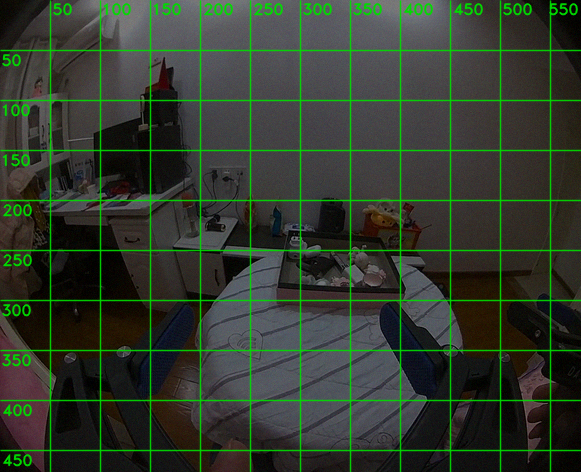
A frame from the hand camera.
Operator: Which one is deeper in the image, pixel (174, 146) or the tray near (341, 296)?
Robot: pixel (174, 146)
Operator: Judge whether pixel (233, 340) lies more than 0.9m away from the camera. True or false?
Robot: false
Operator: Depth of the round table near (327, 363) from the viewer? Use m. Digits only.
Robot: 0.342
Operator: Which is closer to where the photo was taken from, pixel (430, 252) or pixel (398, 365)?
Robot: pixel (398, 365)
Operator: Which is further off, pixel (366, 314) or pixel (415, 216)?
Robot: pixel (415, 216)
